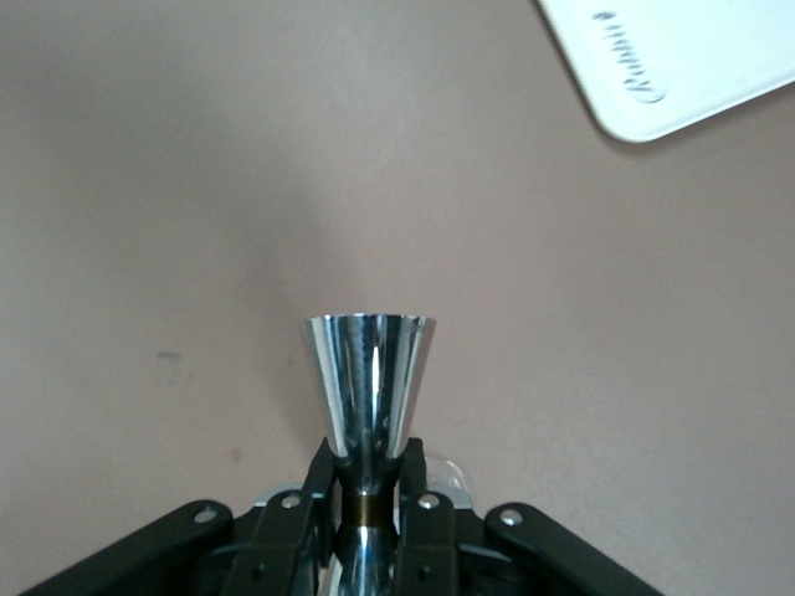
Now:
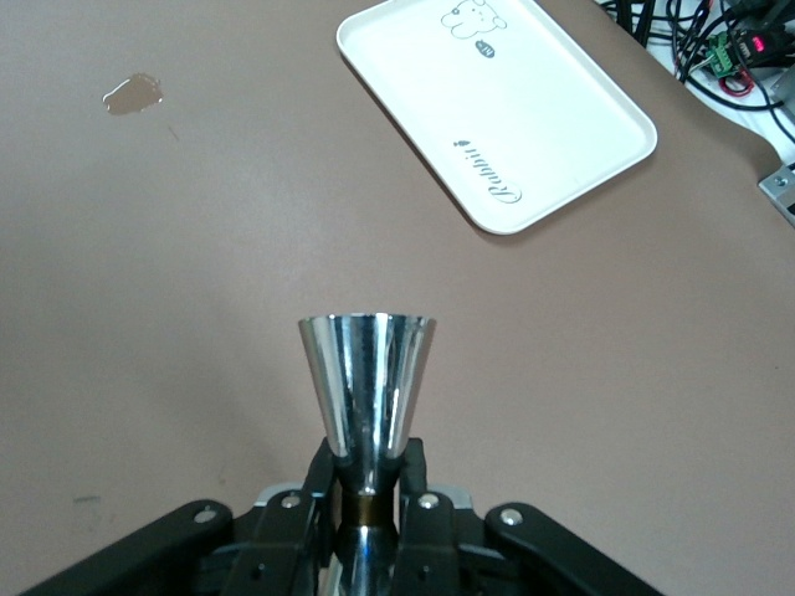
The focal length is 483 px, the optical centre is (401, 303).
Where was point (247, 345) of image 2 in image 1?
[327, 230]
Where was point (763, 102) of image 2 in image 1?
out of view
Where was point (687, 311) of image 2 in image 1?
out of view
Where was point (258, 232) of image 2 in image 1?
[350, 104]
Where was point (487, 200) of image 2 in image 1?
[620, 96]
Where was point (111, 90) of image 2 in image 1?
out of view
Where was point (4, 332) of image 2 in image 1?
[92, 181]
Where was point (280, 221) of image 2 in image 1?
[374, 93]
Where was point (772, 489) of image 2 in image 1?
out of view
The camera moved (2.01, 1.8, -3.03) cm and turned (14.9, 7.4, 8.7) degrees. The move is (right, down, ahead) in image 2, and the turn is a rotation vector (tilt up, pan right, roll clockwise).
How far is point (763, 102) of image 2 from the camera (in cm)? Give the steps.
In image 1: out of view, so can't triangulate
Depth by eye ~ 51.8 cm
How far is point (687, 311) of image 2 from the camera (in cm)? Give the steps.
In image 1: out of view, so can't triangulate
Depth by eye ~ 42.3 cm
